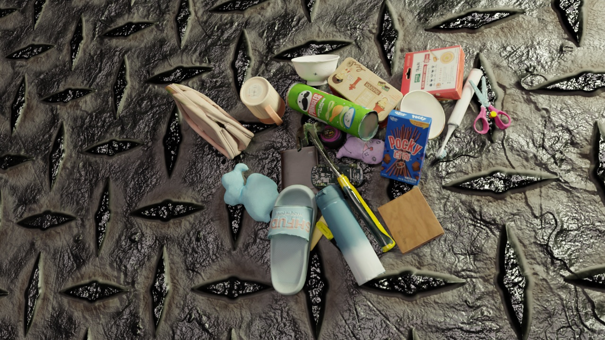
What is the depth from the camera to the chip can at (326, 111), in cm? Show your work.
Edges: (288, 89), (377, 129)
True size across the line of sight ~ 22.6 cm
Size in pixels = sqrt((377 - 288)**2 + (129 - 89)**2) = 98 px
Focal length ~ 430 px
Distance from the camera = focal length * true size / size in pixels = 430 * 22.6 / 98 = 99.2 cm
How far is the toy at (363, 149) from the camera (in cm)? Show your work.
Edges: (339, 149), (382, 157)
True size across the line of sight ~ 10.2 cm
Size in pixels = sqrt((382 - 339)**2 + (157 - 149)**2) = 44 px
Distance from the camera = focal length * true size / size in pixels = 430 * 10.2 / 44 = 99.7 cm
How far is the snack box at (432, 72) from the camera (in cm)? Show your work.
Edges: (402, 73), (464, 72)
True size across the line of sight ~ 14.0 cm
Size in pixels = sqrt((464 - 402)**2 + (73 - 72)**2) = 62 px
Distance from the camera = focal length * true size / size in pixels = 430 * 14.0 / 62 = 97.1 cm
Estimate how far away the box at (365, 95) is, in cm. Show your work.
Edges: (336, 68), (394, 108)
True size across the line of sight ~ 16.5 cm
Size in pixels = sqrt((394 - 336)**2 + (108 - 68)**2) = 70 px
Distance from the camera = focal length * true size / size in pixels = 430 * 16.5 / 70 = 101.4 cm
